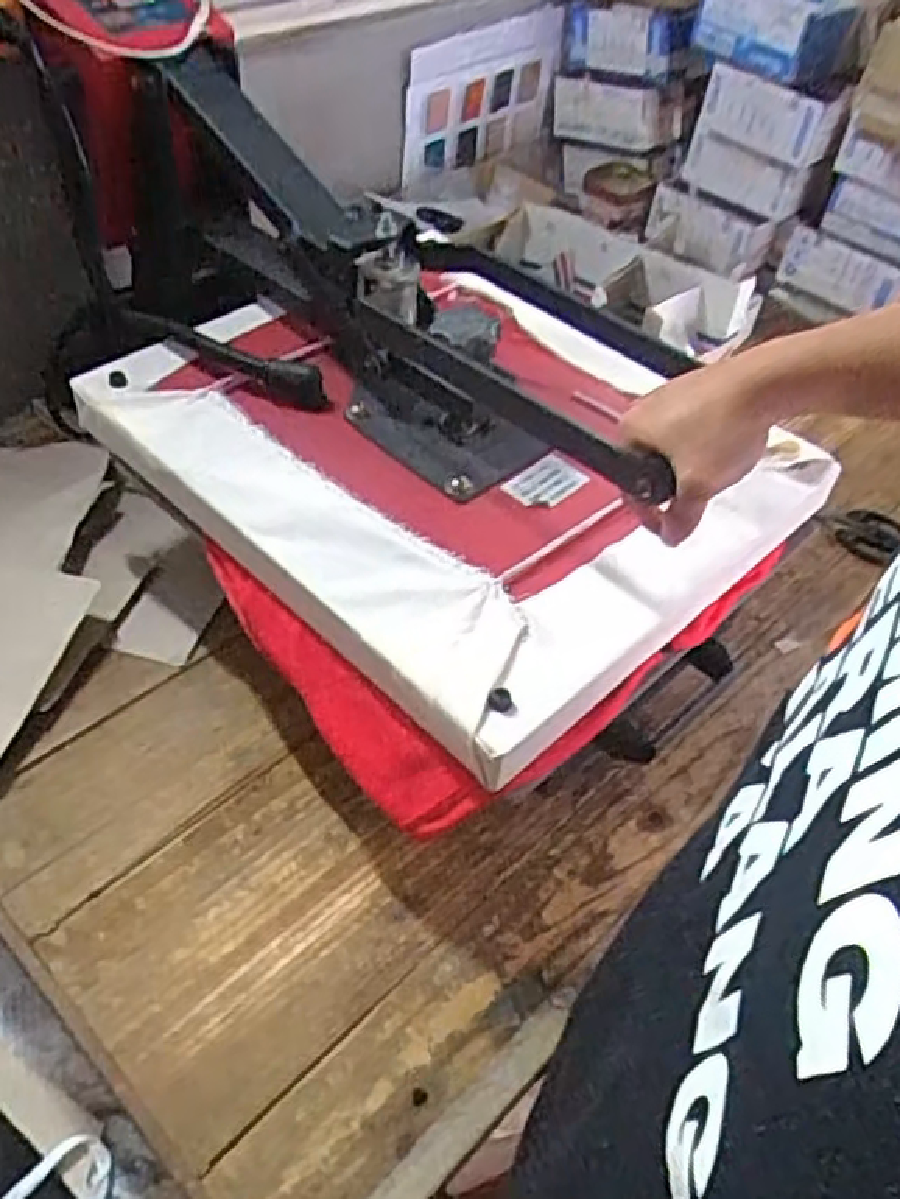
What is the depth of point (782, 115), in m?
1.091
